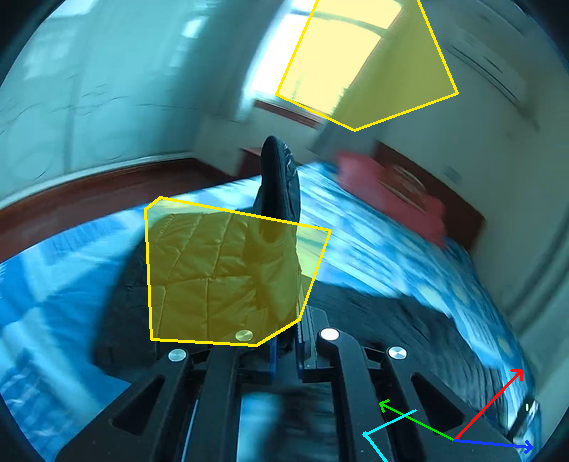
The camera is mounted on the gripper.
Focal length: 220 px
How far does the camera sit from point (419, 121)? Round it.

1.3 metres

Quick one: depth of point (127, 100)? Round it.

1.1 metres

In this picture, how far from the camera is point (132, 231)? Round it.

0.3 metres

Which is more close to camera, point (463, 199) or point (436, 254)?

point (436, 254)

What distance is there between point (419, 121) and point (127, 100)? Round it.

2.3 metres

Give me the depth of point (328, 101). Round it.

1.6 metres

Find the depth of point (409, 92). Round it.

1.2 metres

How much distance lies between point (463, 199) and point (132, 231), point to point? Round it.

2.0 metres

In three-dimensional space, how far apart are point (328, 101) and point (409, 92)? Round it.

0.7 metres

